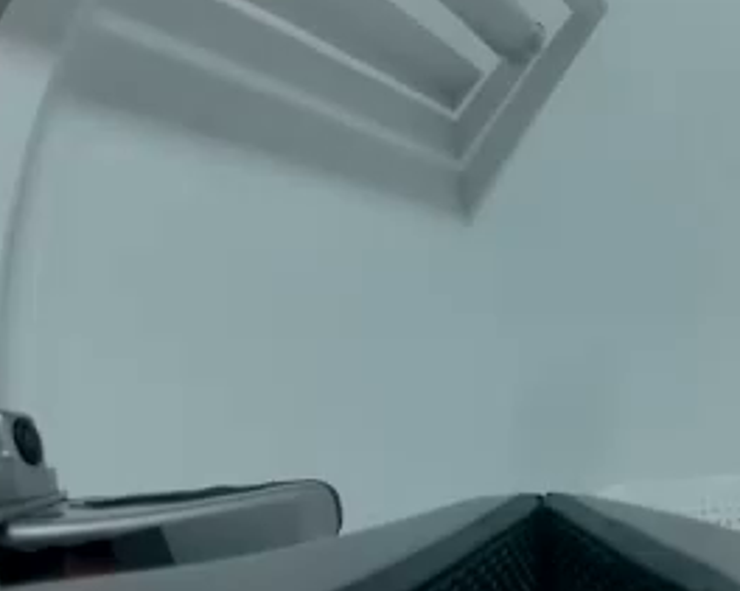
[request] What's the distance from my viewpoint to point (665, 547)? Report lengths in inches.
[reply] 2.4 inches.
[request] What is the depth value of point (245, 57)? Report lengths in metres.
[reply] 0.783 metres.
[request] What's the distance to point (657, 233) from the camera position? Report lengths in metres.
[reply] 0.660 metres.
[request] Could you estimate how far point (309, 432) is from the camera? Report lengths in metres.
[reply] 0.708 metres.
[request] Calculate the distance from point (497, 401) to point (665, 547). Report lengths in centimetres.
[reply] 92.6 centimetres.
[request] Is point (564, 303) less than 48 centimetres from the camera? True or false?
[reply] False.
